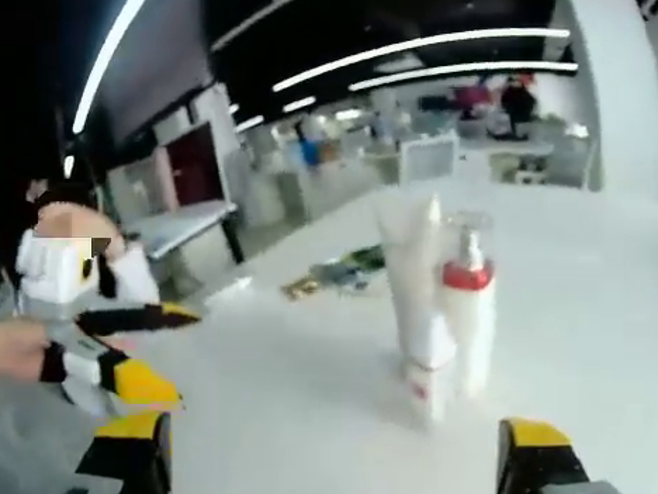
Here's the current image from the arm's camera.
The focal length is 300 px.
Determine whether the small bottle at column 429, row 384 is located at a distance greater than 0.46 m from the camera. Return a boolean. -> False
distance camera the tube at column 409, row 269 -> 23.7 cm
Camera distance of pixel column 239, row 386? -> 31.3 cm
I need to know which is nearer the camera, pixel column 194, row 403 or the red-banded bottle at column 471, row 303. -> The red-banded bottle at column 471, row 303
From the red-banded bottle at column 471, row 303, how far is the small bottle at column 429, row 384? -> 6.7 cm
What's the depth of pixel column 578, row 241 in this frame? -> 44.6 cm
